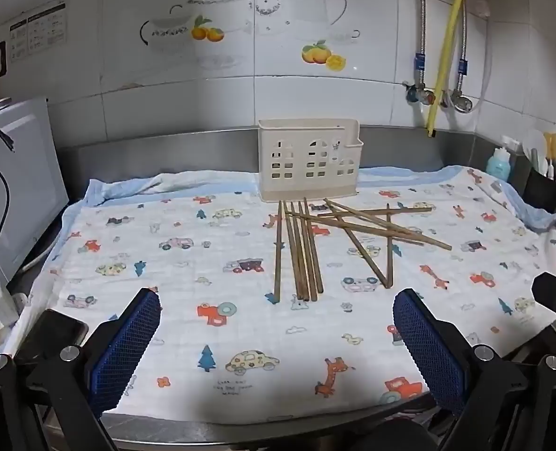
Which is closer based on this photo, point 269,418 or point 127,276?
point 269,418

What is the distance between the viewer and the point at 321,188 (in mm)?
539

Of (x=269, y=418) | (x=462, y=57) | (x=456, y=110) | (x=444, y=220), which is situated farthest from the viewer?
(x=456, y=110)

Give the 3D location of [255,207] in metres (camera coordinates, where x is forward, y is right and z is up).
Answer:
(0.519, -0.040, 0.032)

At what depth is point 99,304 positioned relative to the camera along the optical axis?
12.13 inches

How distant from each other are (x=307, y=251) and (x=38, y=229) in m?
0.480

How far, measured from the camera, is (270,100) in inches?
22.37

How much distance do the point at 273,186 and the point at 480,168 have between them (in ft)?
2.020

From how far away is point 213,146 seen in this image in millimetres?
569

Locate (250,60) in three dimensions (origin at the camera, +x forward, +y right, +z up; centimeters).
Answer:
(51.4, -5.4, 33.1)

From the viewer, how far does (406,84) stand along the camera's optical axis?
591mm

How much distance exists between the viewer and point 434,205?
1.759 ft

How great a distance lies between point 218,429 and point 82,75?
654 millimetres

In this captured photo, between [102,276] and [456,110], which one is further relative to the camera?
[456,110]

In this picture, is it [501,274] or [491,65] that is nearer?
[501,274]

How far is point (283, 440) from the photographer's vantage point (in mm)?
203

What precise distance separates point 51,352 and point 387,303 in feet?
1.320

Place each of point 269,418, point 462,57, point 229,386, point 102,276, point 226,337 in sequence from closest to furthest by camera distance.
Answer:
point 269,418, point 229,386, point 226,337, point 102,276, point 462,57

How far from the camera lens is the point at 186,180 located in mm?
565

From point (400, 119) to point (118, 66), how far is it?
2.172 ft

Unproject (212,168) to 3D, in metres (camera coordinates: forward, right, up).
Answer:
(0.592, -0.138, 0.119)

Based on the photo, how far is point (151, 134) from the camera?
1.817 ft

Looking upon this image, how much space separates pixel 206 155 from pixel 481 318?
56.5cm
